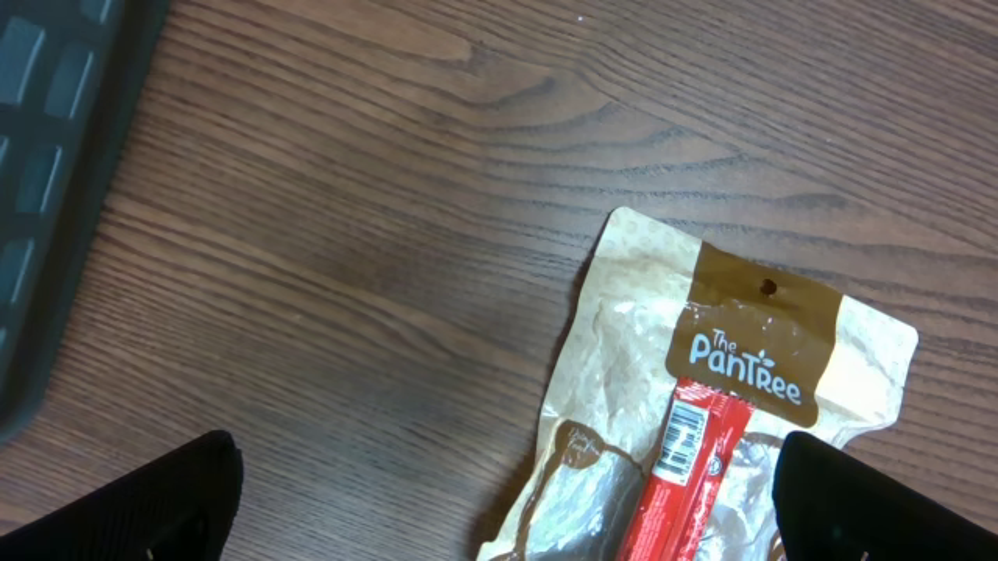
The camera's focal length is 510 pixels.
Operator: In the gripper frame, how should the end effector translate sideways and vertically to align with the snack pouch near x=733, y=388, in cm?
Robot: right: 9.9 cm and down: 6.2 cm
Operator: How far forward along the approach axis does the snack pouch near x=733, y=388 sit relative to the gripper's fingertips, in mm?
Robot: approx. 101 mm
